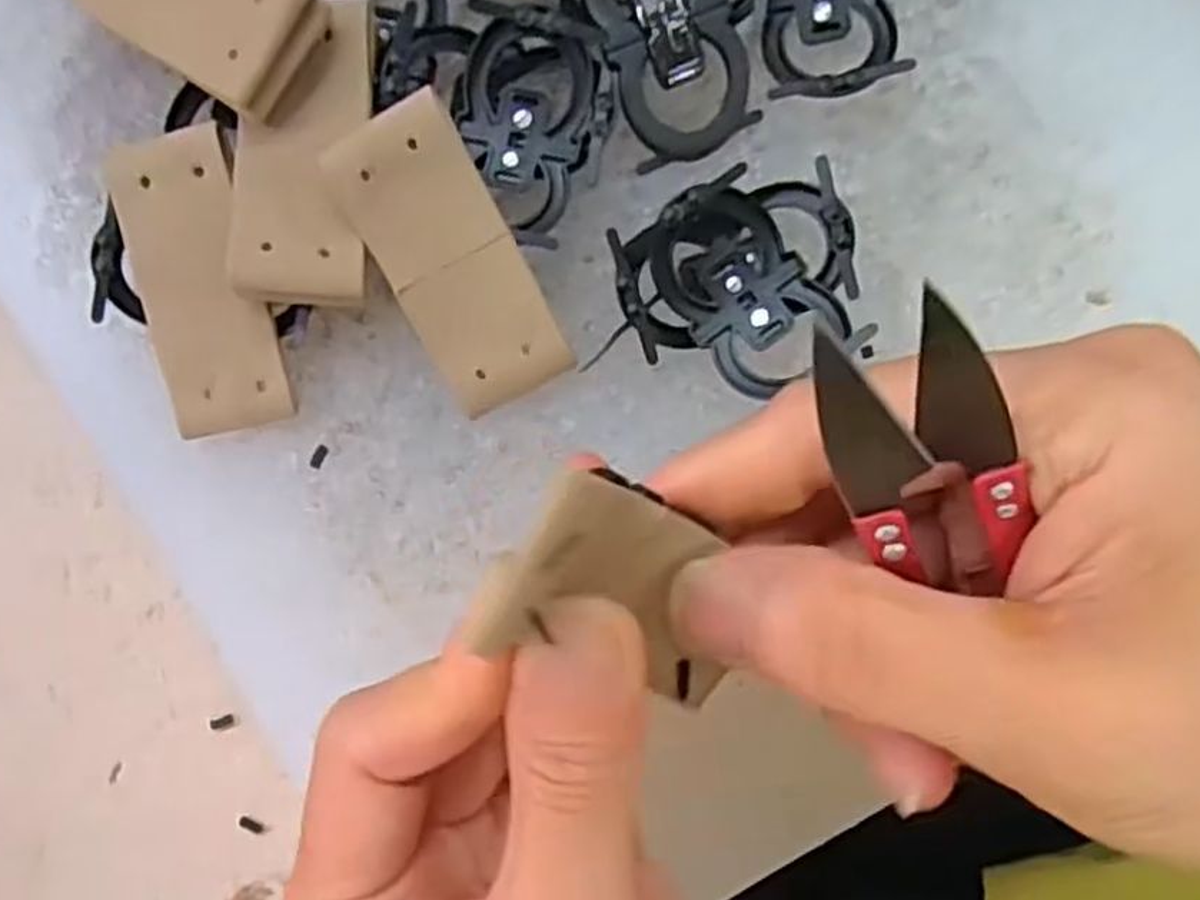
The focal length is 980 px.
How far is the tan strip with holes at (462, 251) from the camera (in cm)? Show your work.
Edge pixels: (372, 117), (518, 397)
Actual size ≈ 6.5 cm
Size in the image = √((518 − 372)² + (397 − 117)²) = 316 px
Depth = focal length × actual size / size in the image = 980 × 6.5 / 316 = 20.2 cm
